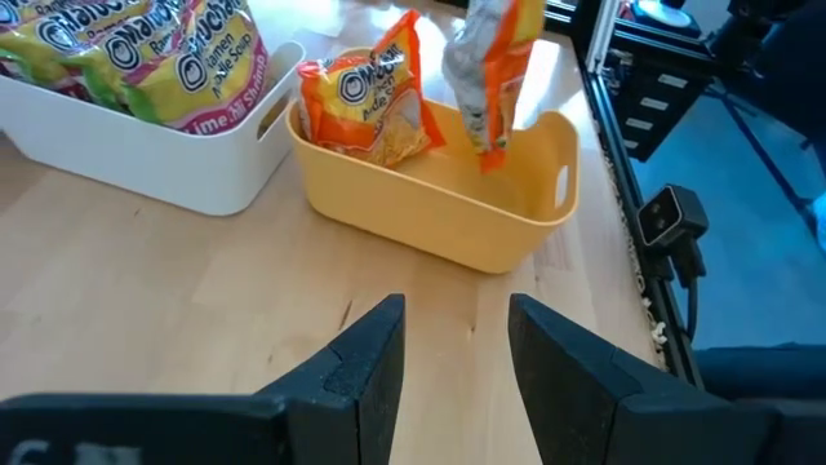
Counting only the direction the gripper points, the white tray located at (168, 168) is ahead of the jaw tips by 17 cm.
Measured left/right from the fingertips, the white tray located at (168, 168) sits 17 cm to the left.
